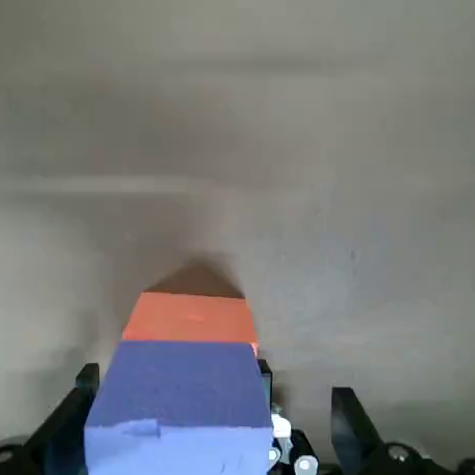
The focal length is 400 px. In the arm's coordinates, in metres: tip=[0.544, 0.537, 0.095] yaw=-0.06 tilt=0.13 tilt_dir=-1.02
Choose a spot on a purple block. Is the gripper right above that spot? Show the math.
Purple block: pixel (178, 424)
Spot straight below the gripper: (216, 390)
Error right in the image ≈ -0.011 m
Error up in the image ≈ 0.015 m (measured in the arm's xy plane; from this camera angle, the point appears below the landing spot)
Image right, in the arm's axes = (cos(yaw), sin(yaw)) = (cos(-0.06), sin(-0.06)) = (0.998, -0.060)
Image up, in the arm's axes = (-sin(yaw), cos(yaw)) = (0.060, 0.998)
Move = error right * image right + error up * image up = -0.011 * (0.998, -0.060) + 0.015 * (0.060, 0.998) = (-0.010, 0.016) m
Target = tip + move = (0.544, 0.537) + (-0.010, 0.016) = (0.534, 0.553) m
Length of the move = sqrt((-0.010)^2 + 0.016^2) = 0.019 m
Lined up (within 0.02 m)? 0.019 < 0.02, so yes
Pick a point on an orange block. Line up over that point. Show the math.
Orange block: pixel (161, 316)
Spot straight below the gripper: (216, 390)
Error right in the image ≈ -0.025 m
Error up in the image ≈ 0.014 m
Image right, in the arm's axes = (cos(yaw), sin(yaw)) = (cos(-0.06), sin(-0.06)) = (0.998, -0.060)
Image up, in the arm's axes = (-sin(yaw), cos(yaw)) = (0.060, 0.998)
Move = error right * image right + error up * image up = -0.025 * (0.998, -0.060) + 0.014 * (0.060, 0.998) = (-0.024, 0.015) m
Target = tip + move = (0.544, 0.537) + (-0.024, 0.015) = (0.520, 0.552) m
Length of the move = sqrt((-0.024)^2 + 0.015^2) = 0.028 m
Lined up before the move (within 0.02 m)? 0.028 >= 0.02, so no
